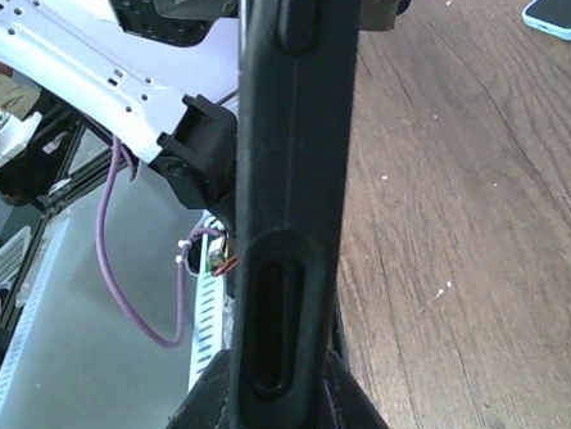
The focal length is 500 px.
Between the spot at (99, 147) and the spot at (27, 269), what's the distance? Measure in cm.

28.7 centimeters

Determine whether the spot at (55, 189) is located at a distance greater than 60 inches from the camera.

nope

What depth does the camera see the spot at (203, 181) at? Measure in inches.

18.1 inches

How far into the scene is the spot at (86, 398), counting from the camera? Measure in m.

0.552 meters

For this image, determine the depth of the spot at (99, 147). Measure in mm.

1016 millimeters

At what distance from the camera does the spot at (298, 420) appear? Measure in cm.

6.5 centimeters

